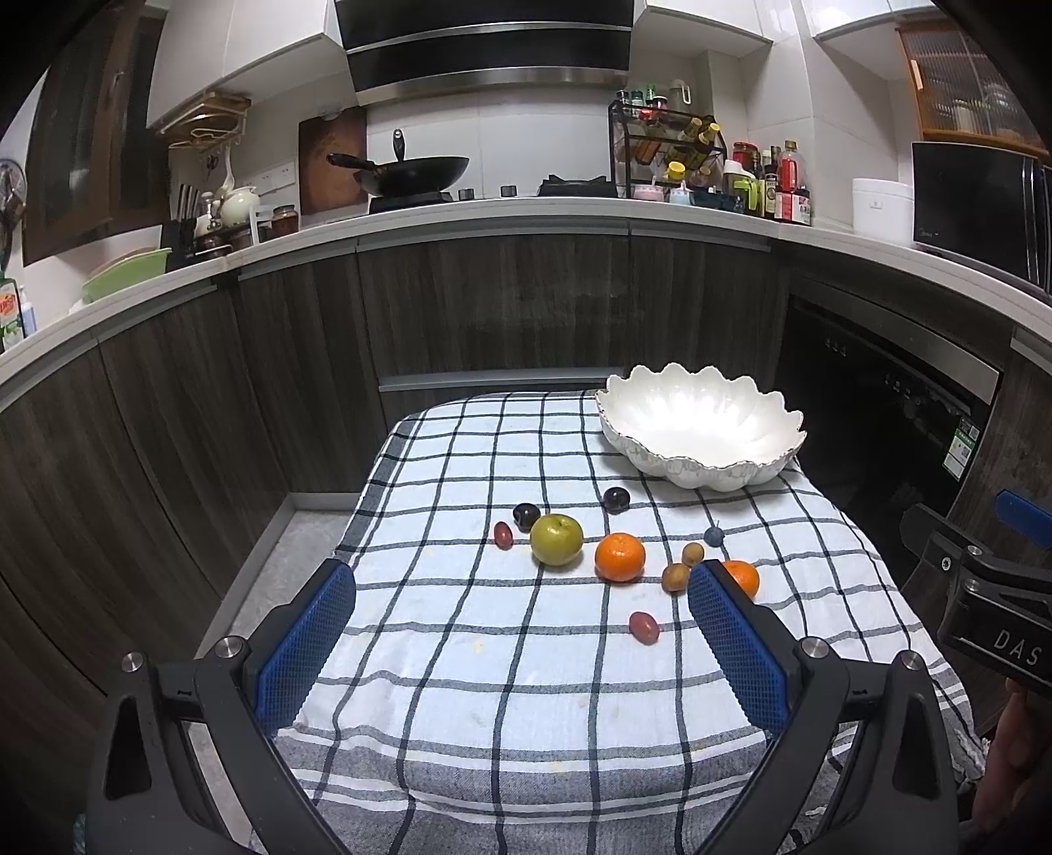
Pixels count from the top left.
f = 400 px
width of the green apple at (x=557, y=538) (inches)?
1.9
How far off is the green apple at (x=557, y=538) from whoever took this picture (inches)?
13.5
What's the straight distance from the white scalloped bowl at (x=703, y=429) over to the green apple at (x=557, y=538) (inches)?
13.4
